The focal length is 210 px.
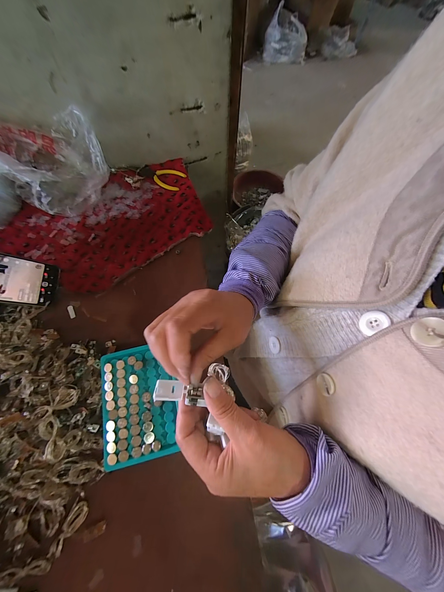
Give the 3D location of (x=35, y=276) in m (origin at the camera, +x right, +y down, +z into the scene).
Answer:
(-0.305, -0.032, 0.336)

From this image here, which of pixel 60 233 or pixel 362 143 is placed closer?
pixel 362 143

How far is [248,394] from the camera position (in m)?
0.412

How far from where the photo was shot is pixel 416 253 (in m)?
0.164

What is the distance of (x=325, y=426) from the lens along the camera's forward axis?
0.215m

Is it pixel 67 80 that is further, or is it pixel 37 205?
pixel 37 205

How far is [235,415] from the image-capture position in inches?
7.42

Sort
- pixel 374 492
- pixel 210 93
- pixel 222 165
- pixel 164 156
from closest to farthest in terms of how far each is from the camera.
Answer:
pixel 374 492, pixel 210 93, pixel 164 156, pixel 222 165

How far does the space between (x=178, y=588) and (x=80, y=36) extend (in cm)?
70.5

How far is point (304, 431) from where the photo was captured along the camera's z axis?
0.730 ft

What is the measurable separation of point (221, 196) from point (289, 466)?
2.000 ft

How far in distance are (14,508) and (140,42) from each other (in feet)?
2.089

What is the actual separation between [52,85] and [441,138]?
0.513 metres

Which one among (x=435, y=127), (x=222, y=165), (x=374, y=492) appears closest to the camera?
(x=435, y=127)

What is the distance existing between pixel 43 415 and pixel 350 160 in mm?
441

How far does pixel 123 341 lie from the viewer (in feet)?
1.055

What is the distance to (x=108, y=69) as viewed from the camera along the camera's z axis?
326 millimetres

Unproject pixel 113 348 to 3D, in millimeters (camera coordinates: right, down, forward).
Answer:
(-167, 81, 315)

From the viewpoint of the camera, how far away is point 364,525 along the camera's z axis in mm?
175

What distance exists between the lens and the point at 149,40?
31.1cm

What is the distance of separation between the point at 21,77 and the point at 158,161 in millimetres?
226

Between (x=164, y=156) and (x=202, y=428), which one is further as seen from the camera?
(x=164, y=156)

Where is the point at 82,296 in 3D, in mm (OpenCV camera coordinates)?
(-239, 0, 353)
